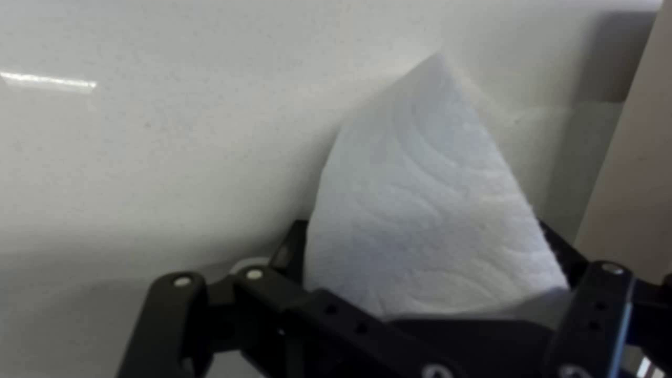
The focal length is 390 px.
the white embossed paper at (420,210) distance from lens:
0.124 metres
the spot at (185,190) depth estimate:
0.130 metres
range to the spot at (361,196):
0.130 metres
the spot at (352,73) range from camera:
0.138 metres
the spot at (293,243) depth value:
0.132 metres
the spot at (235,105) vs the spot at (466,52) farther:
the spot at (466,52)
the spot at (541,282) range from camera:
0.114 metres
